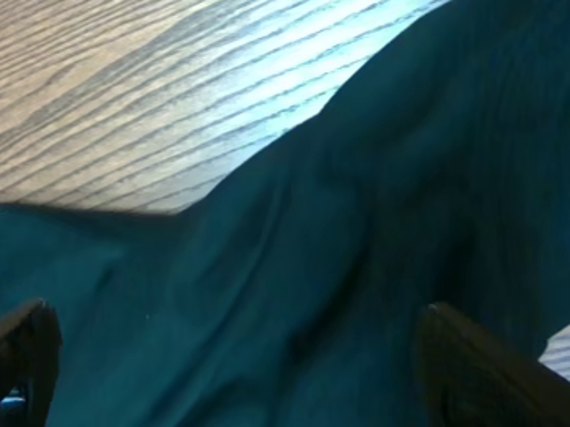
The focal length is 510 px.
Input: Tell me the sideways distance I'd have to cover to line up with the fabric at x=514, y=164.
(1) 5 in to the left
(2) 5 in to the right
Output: (2) 5 in to the right
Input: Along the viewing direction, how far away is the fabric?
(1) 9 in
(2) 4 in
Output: (1) 9 in
